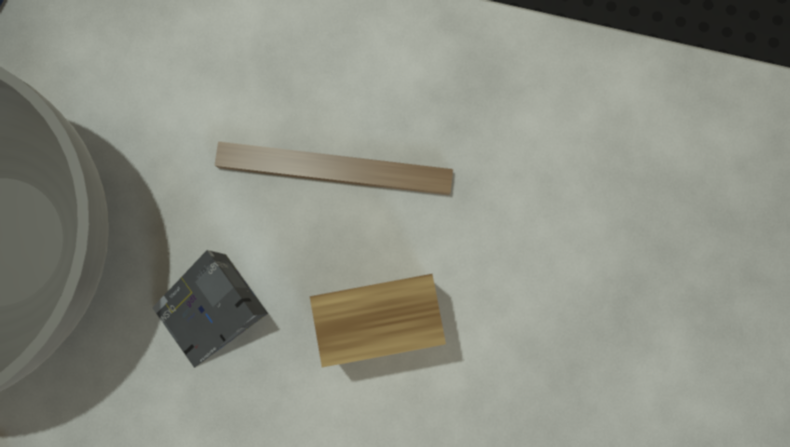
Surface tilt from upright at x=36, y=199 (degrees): 90 deg
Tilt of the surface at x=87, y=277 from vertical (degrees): 3 deg
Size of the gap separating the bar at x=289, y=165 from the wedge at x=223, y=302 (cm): 4.8 centimeters
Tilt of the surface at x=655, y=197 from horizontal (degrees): 0 deg
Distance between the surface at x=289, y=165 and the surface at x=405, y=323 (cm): 11.6 centimeters
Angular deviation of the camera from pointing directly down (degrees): 6 deg
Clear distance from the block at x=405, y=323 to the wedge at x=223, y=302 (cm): 3.1 centimeters
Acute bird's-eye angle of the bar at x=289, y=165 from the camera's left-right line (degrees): 7 deg
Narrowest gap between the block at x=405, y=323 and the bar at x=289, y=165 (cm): 4.7 centimeters
